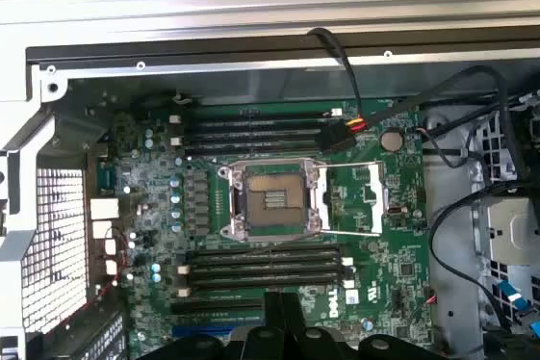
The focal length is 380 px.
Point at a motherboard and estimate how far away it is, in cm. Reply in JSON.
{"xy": [239, 212], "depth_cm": 35.6}
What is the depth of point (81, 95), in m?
0.254
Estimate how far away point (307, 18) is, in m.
0.380
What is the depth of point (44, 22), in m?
0.384
